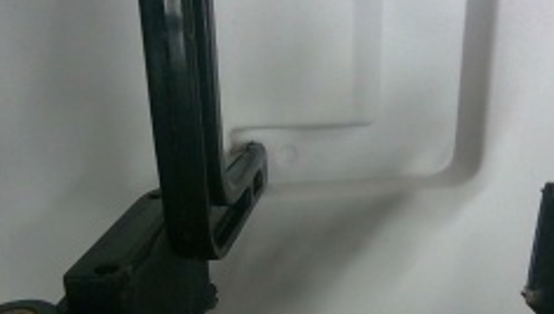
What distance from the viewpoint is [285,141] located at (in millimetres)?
119

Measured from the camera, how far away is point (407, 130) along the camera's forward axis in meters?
0.120

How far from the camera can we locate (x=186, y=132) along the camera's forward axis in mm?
62

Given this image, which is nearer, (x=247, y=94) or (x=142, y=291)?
(x=142, y=291)

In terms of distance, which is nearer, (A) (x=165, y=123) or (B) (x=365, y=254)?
(A) (x=165, y=123)

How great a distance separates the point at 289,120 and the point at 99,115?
0.041 meters

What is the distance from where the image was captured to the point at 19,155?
0.117 metres

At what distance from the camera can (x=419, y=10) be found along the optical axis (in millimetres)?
113

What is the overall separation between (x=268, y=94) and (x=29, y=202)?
2.33 inches

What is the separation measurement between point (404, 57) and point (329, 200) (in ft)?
0.122

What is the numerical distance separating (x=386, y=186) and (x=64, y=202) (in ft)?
0.245

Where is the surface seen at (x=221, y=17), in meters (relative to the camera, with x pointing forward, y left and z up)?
(0.111, 0.011, 0.029)

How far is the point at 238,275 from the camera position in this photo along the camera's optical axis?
0.125 meters

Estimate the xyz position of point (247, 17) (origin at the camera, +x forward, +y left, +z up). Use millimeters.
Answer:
(111, 6, 29)

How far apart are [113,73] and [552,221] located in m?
0.093

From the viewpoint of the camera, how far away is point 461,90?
118 millimetres

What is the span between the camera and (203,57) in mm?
62

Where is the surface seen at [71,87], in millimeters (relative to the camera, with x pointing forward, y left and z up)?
(114, 43, 14)

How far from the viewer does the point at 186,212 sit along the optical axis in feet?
0.218
